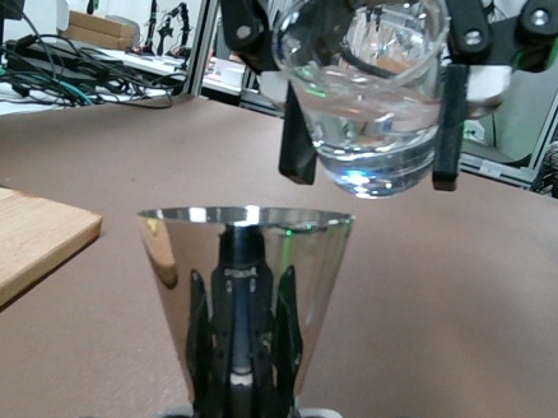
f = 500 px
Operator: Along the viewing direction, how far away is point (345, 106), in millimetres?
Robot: 179 mm.
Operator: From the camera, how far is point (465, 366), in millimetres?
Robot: 360 mm.
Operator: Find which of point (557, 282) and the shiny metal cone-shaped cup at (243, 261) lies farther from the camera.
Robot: Point (557, 282).
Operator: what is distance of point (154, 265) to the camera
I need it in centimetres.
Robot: 11.0 cm.
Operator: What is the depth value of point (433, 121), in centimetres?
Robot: 18.4 cm.
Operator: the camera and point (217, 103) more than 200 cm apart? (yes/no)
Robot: No.
